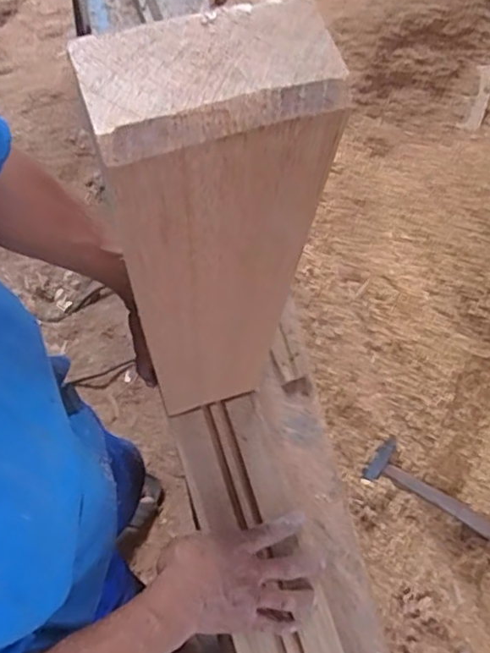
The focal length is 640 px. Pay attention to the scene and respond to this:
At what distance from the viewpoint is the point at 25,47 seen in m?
1.622

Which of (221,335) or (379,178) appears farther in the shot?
(379,178)

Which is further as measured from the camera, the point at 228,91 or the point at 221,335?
the point at 221,335

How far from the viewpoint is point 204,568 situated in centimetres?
56.6

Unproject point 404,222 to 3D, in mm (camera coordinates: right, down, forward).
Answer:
(258, -167, 1043)

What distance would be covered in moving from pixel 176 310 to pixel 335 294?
2.061 feet

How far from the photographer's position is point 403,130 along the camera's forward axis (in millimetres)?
1107

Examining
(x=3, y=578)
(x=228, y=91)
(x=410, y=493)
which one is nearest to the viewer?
(x=228, y=91)

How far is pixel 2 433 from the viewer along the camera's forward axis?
0.393 meters

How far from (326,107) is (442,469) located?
2.794ft

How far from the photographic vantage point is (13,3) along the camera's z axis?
1.645m

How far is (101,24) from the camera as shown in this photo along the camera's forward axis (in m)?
0.906

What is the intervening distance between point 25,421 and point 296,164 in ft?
0.838

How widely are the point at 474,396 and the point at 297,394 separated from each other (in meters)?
0.397

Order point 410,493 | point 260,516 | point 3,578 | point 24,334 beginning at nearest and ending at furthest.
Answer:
point 3,578 → point 24,334 → point 260,516 → point 410,493

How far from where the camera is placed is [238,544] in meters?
0.613

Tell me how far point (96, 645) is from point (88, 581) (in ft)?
0.302

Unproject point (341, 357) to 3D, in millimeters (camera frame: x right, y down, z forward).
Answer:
(149, 48, 983)

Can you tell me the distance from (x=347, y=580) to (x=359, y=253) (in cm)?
53.2

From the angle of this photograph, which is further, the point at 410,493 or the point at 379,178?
the point at 379,178

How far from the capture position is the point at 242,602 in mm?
586

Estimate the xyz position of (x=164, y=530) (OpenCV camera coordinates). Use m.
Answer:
(-0.165, 0.419, 1.280)

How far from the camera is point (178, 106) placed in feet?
0.809
